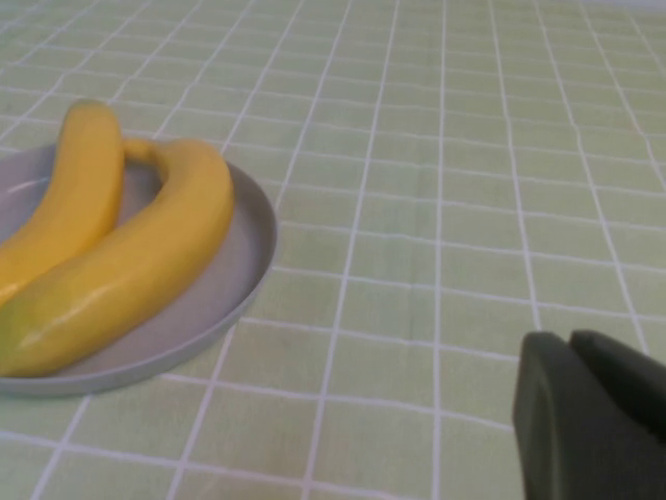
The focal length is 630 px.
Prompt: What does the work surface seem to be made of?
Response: It seems to be covered in pale green tiles with light lines between them.

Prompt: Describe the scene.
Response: A greyish plate holding yellow bananas sits at the left on a pale green surface marked with a grid of light lines. Dark gripper fingers show at the lower right, and the rest of the surface is empty.

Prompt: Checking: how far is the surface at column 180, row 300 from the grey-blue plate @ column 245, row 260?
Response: 4.3 cm

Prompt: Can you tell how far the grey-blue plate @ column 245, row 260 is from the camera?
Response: 34.5 cm

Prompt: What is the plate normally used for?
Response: Holding or serving food.

